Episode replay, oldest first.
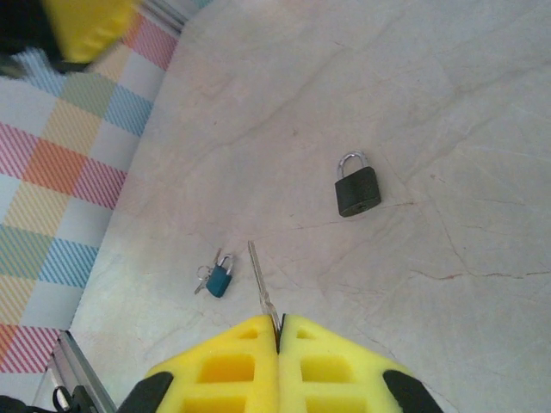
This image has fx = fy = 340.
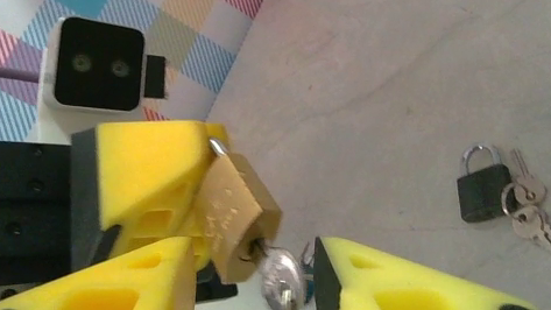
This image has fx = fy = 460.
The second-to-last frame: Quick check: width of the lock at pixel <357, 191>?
1.2 inches, roughly.
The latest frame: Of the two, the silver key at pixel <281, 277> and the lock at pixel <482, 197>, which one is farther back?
The lock, I'd say.
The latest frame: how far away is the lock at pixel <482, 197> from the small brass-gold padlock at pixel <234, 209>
Approximately 8.5 inches.
